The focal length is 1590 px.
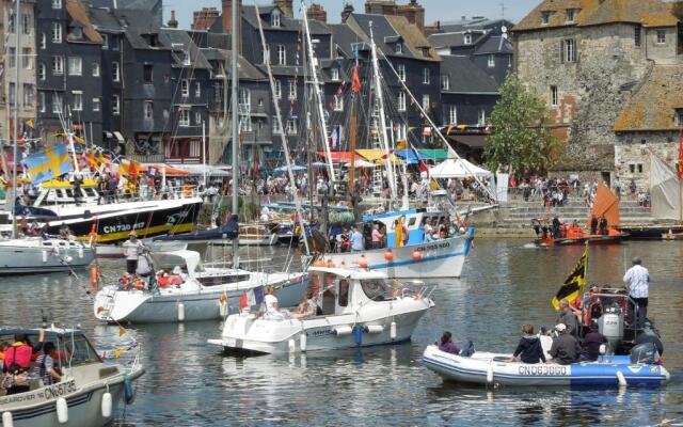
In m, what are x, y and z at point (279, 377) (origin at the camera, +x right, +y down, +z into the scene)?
(-1.49, 3.90, 37.72)

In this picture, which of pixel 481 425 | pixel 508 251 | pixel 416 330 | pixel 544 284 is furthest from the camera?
pixel 508 251

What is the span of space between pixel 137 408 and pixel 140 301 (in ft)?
38.8

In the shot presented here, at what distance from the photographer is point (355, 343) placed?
41062 millimetres

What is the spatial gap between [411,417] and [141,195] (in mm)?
45327

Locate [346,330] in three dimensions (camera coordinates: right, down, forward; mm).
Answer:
(123, 2999, 40688)

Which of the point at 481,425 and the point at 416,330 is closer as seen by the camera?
the point at 481,425

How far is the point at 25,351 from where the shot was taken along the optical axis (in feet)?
95.1

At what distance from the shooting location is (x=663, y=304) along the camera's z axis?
173ft

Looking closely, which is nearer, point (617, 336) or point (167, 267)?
point (617, 336)

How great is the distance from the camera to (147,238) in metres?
70.4

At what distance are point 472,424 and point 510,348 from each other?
381 inches

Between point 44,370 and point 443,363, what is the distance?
10.2 metres

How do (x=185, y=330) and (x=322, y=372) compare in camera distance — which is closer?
(x=322, y=372)

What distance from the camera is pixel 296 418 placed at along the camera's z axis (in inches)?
1313

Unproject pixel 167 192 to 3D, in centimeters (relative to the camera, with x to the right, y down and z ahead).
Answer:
(-848, -101, 7706)

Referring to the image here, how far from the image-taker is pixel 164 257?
1959 inches

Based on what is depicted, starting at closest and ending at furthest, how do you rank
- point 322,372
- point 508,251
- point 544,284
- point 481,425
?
point 481,425 < point 322,372 < point 544,284 < point 508,251

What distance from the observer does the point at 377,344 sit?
4159cm

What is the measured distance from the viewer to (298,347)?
4028 cm

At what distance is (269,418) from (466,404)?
4.37 m

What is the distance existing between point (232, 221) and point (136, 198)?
91.7 ft

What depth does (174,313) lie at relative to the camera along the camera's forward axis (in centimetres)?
4625
